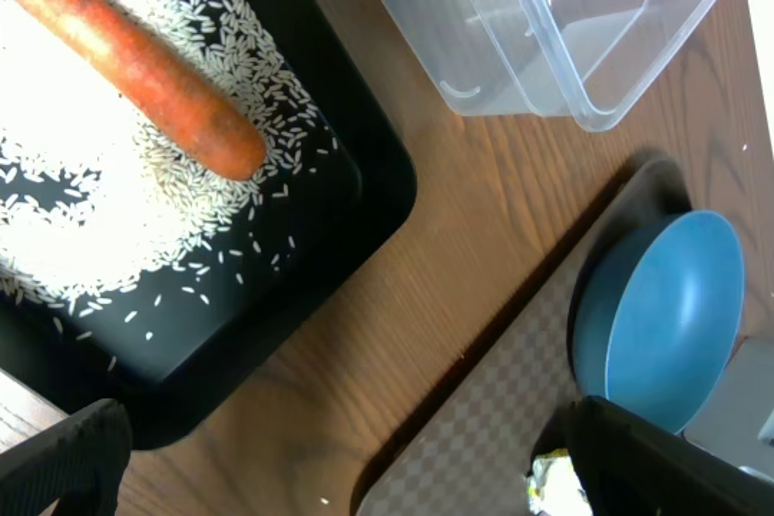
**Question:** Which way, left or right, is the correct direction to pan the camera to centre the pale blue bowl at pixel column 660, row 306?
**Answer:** Right.

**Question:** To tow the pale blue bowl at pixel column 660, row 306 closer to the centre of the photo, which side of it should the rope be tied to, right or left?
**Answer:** Left.

